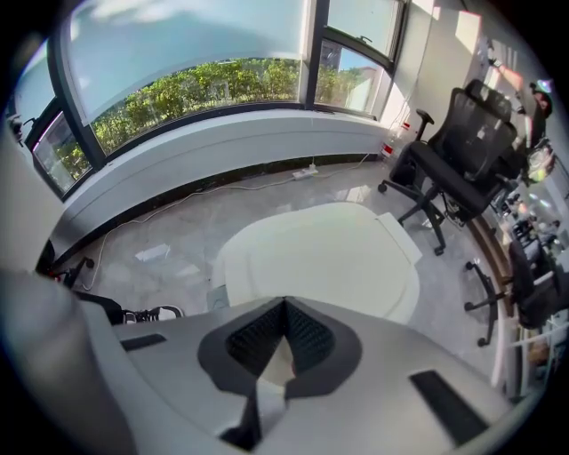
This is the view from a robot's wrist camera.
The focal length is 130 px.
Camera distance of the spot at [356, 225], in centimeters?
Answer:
17.1cm.
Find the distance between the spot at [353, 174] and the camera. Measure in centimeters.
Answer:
98.5cm.
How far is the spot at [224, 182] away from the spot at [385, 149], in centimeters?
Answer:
139.6cm.
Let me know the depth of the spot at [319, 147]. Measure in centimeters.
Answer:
87.9cm.
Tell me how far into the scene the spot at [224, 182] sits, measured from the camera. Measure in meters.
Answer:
0.826m.
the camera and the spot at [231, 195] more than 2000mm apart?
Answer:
No.
